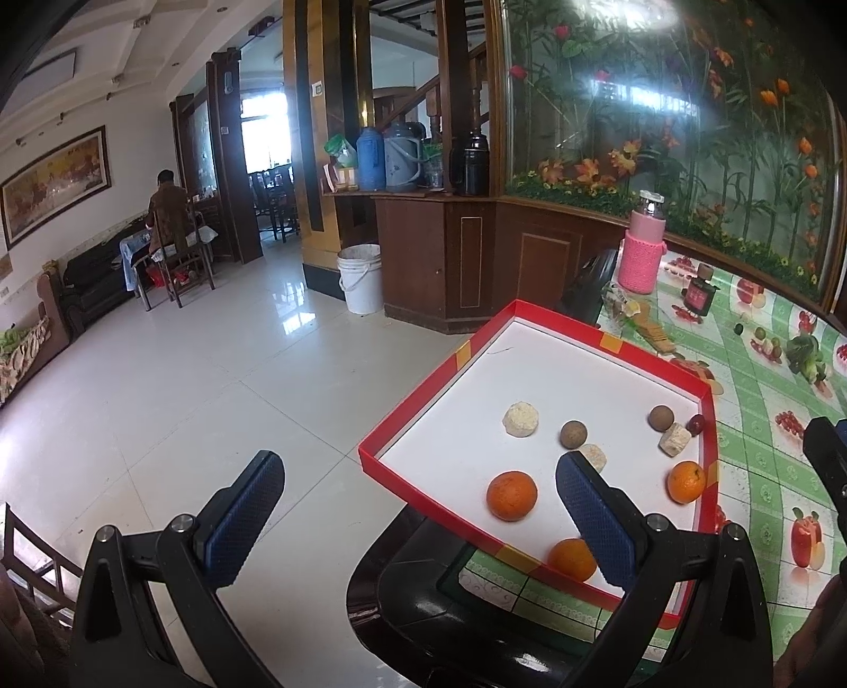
(1) What is the distance between the camera and the orange at (571, 557)? Reply in plain English.
Solution: The range from the camera to the orange at (571, 557) is 145 millimeters.
(2) What would the white bucket at (360, 263) measure tip to tip? Reply in plain English.
Solution: Physically, the white bucket at (360, 263) is about 436 millimeters in length.
(3) Tell me how far into the scene the red-rimmed tray at (439, 450) sits, measured from the camera. Reply in plain English.
Solution: The distance from the camera to the red-rimmed tray at (439, 450) comes out to 239 millimeters.
